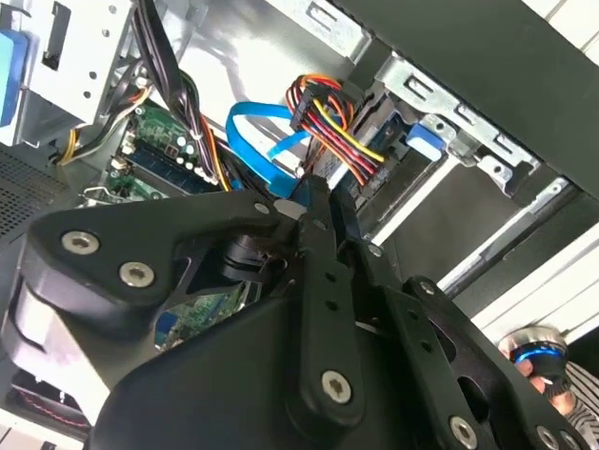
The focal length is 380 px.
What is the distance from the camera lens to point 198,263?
102 mm

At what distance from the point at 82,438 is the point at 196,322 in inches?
6.35

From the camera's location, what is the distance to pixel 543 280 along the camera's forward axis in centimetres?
39.9

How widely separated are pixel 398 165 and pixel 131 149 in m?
0.239

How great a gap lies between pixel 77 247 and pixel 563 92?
168mm

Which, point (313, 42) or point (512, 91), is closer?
point (512, 91)

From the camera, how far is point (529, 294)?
0.410 metres

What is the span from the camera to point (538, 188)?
168 mm

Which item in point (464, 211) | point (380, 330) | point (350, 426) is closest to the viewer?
point (350, 426)

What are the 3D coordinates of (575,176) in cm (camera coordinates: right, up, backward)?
(11.7, 2.0, -15.8)

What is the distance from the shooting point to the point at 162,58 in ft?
0.645

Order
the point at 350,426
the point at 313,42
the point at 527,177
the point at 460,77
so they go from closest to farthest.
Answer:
the point at 350,426 → the point at 460,77 → the point at 527,177 → the point at 313,42

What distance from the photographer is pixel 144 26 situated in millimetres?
184

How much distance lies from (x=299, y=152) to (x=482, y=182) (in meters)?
0.160

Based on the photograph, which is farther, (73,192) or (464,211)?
(73,192)

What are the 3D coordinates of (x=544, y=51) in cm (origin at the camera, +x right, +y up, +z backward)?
(8.9, 6.3, -13.5)

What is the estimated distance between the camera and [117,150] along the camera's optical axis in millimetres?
327

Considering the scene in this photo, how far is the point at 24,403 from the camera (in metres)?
0.318

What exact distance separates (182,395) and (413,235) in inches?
10.43

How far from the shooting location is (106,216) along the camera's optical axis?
3.23 inches

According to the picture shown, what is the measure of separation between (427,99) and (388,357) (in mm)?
108

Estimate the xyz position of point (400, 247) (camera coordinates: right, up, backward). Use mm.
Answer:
(84, -19, -313)
